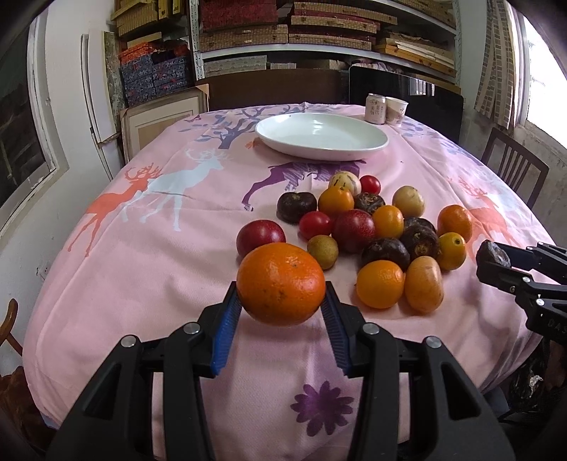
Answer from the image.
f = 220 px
<question>distance from camera to pixel <113, 194> in inches? Answer in a sentence.</question>
<answer>From where the picture was taken, pixel <113, 194> is about 11.0 inches away.</answer>
<question>Calculate the distance from the white oval plate at <321, 137> to pixel <113, 194>. Report lengths in inches. Answer in a sentence.</question>
<answer>The distance of the white oval plate at <321, 137> from pixel <113, 194> is about 16.0 inches.</answer>
<question>How far is pixel <198, 273> from me, looking through this camera in inches? Answer in a sentence.</question>
<answer>The camera sees pixel <198, 273> at a depth of 6.9 inches.</answer>
<question>Looking at this photo, what's the depth of the white oval plate at <321, 137> in inches? Answer in a sentence.</question>
<answer>The estimated depth of the white oval plate at <321, 137> from the camera is 16.2 inches.</answer>
<question>Pixel <332, 160> or pixel <216, 105>, which one's closer? Answer in a sentence.</question>
<answer>In this photo, of pixel <216, 105> and pixel <332, 160>, the one closer to the camera is pixel <332, 160>.</answer>
<question>am i right that pixel <126, 131> is further from camera than pixel <193, 123>
Reply YES or NO.</question>
<answer>YES</answer>
<question>Is pixel <113, 159> less than 100 inches away from where the picture was taken? Reply YES or NO.</question>
<answer>YES</answer>
